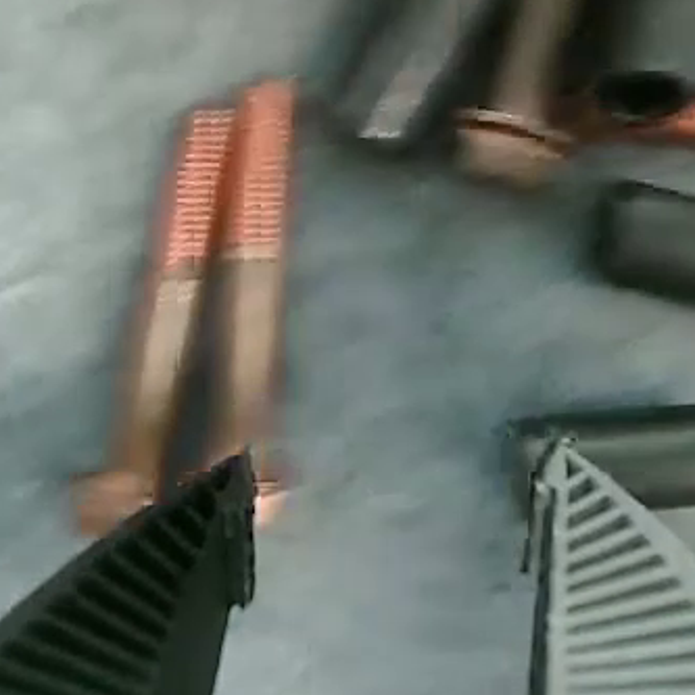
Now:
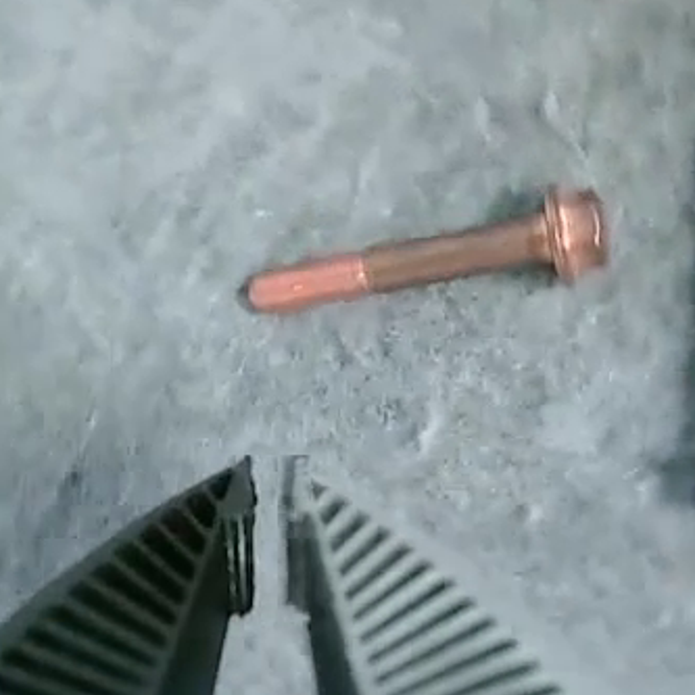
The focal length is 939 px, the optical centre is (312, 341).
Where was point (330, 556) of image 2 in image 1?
on the gripper
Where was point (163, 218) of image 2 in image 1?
out of view
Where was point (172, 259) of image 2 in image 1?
out of view
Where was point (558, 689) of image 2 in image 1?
on the gripper
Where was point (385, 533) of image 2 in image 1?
on the gripper
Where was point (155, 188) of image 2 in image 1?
out of view
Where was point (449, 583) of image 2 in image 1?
on the gripper
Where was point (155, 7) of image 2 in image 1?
out of view
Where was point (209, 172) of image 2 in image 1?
out of view
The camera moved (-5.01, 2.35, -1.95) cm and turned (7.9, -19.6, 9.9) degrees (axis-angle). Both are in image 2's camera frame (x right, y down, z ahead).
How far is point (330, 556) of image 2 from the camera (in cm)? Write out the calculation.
Match in image 1: it moves with the camera, so can't triangulate
Estimated depth ≈ 10.8 cm
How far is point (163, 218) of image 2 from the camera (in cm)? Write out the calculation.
Match in image 1: out of view, so can't triangulate
Estimated depth ≈ 22.8 cm
